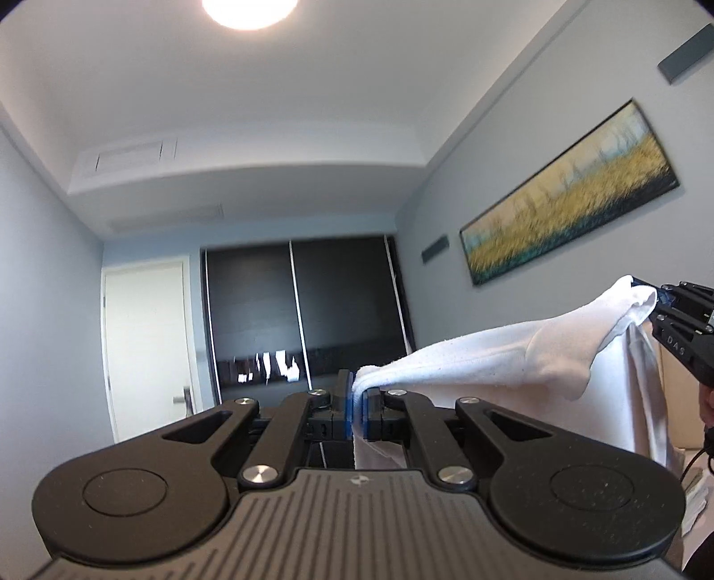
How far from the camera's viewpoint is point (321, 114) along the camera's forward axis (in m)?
2.05

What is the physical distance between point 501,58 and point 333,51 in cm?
93.9

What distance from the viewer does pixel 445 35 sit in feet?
4.67

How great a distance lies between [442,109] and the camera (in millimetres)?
1973

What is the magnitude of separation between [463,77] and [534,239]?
1.11 meters

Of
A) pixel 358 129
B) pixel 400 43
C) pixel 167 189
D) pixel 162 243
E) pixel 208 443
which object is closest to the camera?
pixel 208 443

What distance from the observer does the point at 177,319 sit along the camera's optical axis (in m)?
2.54

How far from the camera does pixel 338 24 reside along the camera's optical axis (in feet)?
4.28

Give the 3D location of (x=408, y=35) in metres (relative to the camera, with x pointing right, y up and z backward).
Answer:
(0.270, 1.465, -1.426)

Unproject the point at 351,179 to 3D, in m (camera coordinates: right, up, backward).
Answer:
(-0.065, 0.907, -2.455)

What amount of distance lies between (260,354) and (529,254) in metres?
2.18

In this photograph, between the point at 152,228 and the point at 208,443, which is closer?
the point at 208,443

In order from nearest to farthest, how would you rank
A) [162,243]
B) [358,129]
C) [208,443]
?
[208,443], [358,129], [162,243]

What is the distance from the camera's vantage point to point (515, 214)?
166.7 cm

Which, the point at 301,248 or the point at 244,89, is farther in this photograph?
the point at 301,248

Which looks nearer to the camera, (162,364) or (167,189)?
(167,189)

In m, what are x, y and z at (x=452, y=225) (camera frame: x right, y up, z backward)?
(0.673, 0.527, -2.325)

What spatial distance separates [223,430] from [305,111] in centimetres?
232.2

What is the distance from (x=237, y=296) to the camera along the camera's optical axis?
9.034 feet

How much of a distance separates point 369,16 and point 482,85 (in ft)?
2.49

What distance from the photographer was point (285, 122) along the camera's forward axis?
2.05 metres

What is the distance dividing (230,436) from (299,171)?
2.36 meters

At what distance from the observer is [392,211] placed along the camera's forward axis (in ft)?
10.35
